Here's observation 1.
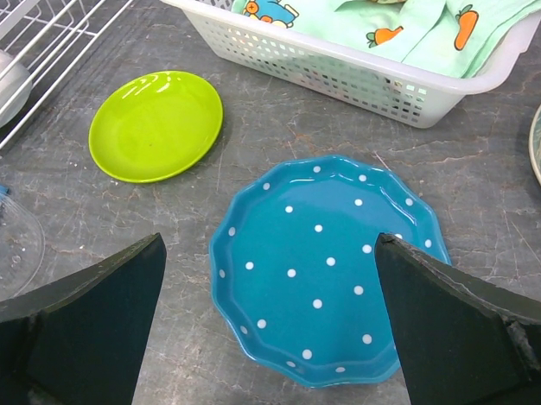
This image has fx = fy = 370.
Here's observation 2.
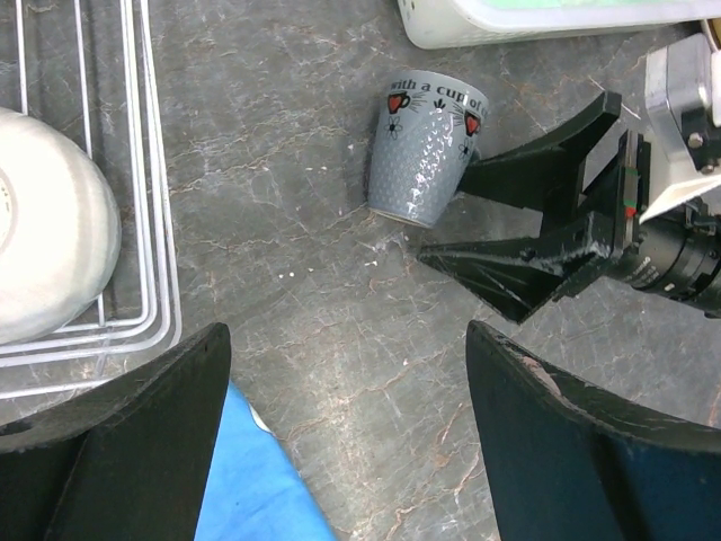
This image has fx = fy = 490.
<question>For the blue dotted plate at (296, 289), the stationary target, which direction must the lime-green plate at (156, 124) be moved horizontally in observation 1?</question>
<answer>Right</answer>
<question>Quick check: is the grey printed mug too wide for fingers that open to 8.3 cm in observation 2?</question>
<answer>Nope</answer>
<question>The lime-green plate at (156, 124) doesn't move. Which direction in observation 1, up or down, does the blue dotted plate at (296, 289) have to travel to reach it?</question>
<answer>Up</answer>
